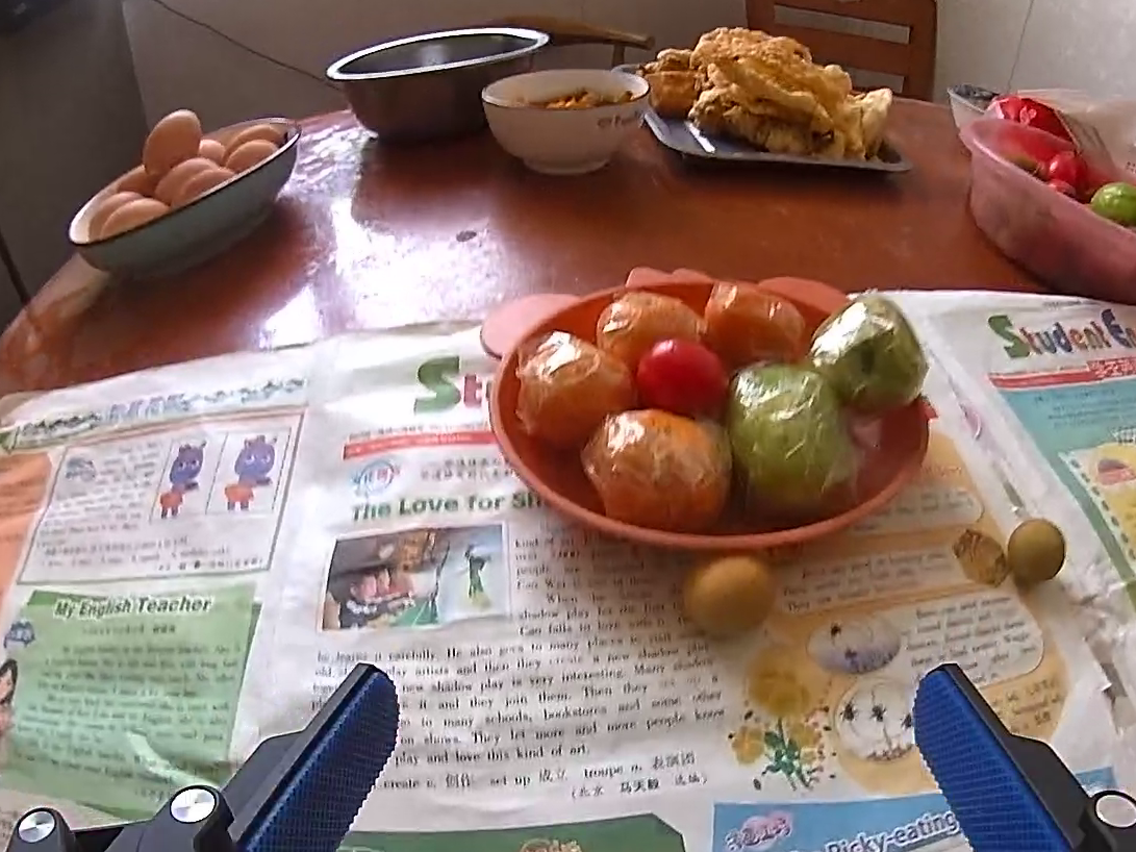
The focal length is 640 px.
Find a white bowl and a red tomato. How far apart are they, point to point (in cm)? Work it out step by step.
White bowl: pixel (546, 139), depth: about 36.0 cm
Red tomato: pixel (679, 373), depth: about 20.9 cm
Gap in the image plane: about 20.3 cm
Depth gap = 36.0 - 20.9 = 15.1 cm
Straight-line distance = sqrt(gap in the image plane^2 + depth gap^2) = sqrt(20.3^2 + 15.1^2) = 25.3 cm
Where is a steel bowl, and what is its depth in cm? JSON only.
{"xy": [406, 86], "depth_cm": 37.8}
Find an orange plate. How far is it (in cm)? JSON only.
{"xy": [892, 440], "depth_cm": 22.3}
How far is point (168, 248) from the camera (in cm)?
29.0
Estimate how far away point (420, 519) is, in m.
0.208
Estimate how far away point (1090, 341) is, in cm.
30.7
